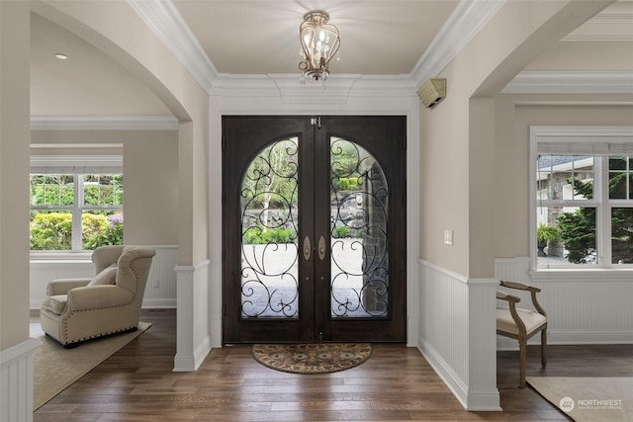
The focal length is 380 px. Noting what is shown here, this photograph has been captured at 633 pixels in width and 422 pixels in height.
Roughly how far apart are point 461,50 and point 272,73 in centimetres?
180

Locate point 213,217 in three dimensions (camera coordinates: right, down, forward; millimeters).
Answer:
(-1065, 71, 3895)

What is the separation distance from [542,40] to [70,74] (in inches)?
158

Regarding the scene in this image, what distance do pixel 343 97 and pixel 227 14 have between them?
158 cm

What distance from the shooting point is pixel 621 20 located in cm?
272

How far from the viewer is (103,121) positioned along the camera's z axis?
5387mm

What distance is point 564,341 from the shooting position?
3924 mm

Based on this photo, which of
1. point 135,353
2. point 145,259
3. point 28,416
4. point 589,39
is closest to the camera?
point 28,416

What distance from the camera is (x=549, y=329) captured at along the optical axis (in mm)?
3926

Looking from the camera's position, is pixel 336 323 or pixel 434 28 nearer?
pixel 434 28

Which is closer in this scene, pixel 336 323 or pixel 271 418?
pixel 271 418

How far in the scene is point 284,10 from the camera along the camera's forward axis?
8.43 ft

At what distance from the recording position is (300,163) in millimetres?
3945

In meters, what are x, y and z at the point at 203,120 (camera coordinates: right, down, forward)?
(-1.12, -0.90, 3.74)

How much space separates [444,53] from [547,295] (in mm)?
2689

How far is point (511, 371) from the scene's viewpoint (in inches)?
130

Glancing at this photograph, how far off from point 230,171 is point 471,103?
238 centimetres

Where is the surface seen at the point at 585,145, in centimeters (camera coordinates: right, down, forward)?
(286, -70, 403)

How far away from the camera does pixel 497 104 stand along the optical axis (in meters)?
3.75

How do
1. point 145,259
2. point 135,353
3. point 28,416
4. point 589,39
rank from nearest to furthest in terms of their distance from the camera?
1. point 28,416
2. point 589,39
3. point 135,353
4. point 145,259

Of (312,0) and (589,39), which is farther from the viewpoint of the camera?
(589,39)

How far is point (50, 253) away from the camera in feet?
19.6

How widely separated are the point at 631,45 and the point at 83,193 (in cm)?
706
